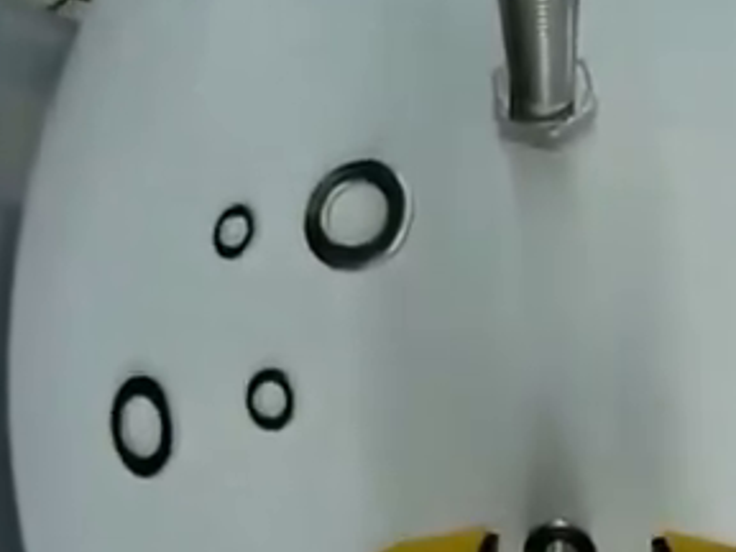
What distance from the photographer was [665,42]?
0.154 metres

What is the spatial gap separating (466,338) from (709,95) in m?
0.113

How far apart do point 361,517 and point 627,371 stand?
0.294 ft

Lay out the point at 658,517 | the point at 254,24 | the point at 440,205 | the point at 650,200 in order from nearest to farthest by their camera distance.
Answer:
the point at 658,517 < the point at 650,200 < the point at 440,205 < the point at 254,24

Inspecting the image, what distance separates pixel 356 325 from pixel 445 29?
10.9 centimetres

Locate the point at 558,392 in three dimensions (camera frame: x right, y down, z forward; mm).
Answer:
(52, 33, 141)

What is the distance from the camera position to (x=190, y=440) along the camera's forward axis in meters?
0.178

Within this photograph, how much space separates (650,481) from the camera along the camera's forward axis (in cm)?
12.6

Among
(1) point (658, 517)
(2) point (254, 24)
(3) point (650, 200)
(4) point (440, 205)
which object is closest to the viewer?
(1) point (658, 517)

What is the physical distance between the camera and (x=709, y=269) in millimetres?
133

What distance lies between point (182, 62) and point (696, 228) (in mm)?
220

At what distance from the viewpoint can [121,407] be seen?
0.631 ft

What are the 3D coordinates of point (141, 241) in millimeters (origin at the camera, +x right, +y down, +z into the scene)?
(-93, -14, 206)

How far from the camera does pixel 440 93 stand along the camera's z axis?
6.92 inches

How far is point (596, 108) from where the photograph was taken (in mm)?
147

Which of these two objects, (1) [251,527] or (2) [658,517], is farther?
(1) [251,527]

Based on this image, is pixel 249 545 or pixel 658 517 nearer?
pixel 658 517

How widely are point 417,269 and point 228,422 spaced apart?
0.266 feet

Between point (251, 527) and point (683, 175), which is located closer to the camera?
point (683, 175)

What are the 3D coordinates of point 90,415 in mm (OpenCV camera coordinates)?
(-119, 52, 198)

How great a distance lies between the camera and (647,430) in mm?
130

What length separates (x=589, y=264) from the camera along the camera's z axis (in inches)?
5.75

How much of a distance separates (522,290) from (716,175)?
71 mm
